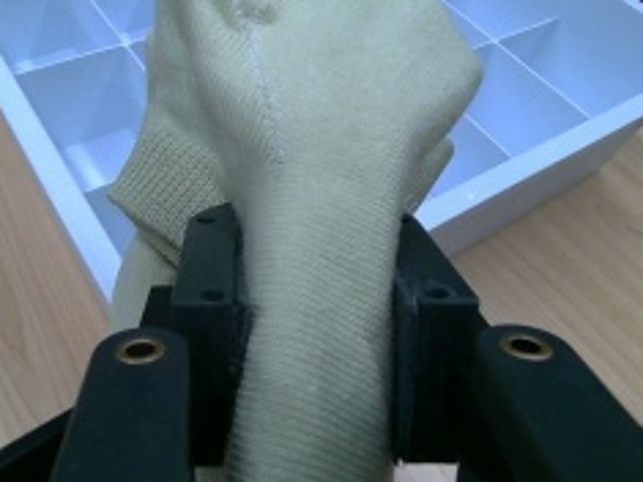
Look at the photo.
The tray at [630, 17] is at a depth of 12.7 inches.
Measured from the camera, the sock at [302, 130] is 3.6 inches away.
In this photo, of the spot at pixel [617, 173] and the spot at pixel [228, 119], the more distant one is the spot at pixel [617, 173].
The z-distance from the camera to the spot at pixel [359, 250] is 3.4 inches.
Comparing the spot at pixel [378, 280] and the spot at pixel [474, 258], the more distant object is the spot at pixel [474, 258].
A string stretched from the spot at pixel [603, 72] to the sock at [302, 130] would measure 12.0 inches.
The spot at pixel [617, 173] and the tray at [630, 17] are 3.5 inches apart.
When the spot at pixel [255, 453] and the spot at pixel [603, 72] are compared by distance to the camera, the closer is the spot at pixel [255, 453].
